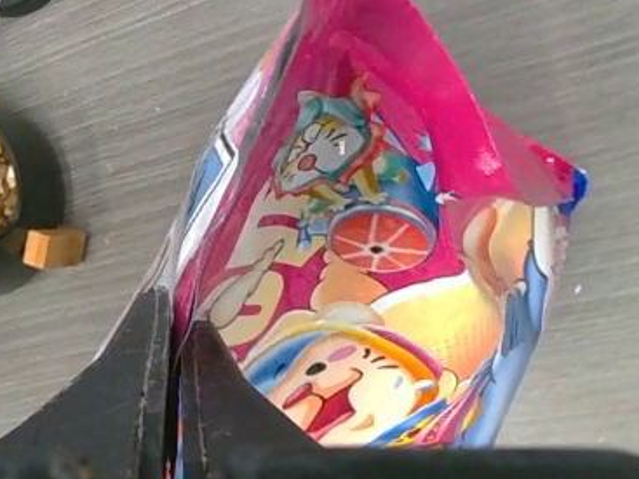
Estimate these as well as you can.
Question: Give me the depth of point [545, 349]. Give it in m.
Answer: 0.393 m

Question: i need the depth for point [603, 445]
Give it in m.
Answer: 0.387 m

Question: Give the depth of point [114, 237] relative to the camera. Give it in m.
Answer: 0.461 m

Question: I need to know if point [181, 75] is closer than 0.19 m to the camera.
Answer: no

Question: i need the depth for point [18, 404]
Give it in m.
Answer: 0.485 m

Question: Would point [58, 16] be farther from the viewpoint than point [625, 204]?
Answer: yes

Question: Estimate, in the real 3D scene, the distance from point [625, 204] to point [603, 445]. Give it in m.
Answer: 0.116 m

